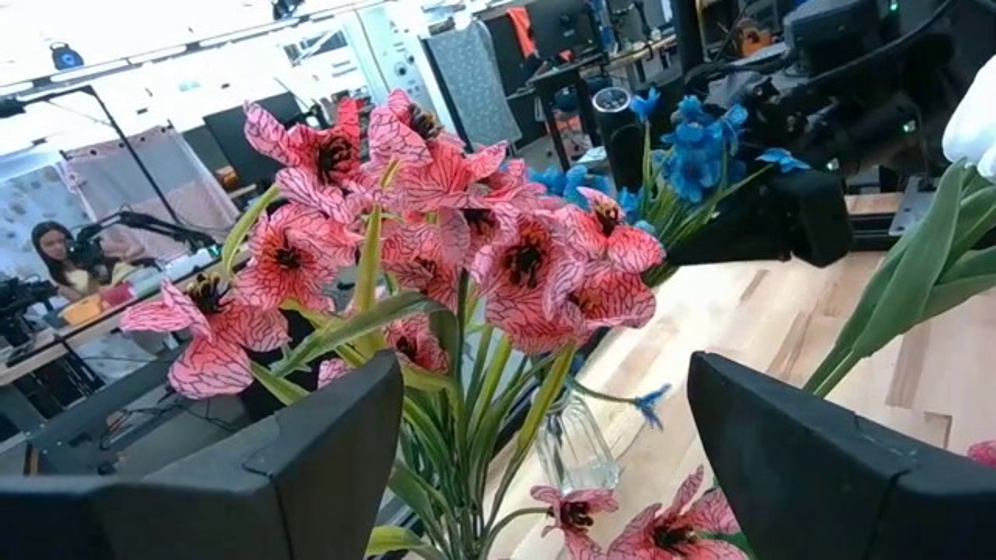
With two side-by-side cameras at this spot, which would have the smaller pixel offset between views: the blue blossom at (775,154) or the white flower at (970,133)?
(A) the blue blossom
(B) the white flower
A
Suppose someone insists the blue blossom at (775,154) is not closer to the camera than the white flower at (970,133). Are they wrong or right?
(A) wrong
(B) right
B
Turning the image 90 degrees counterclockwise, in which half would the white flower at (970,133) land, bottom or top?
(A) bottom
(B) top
B
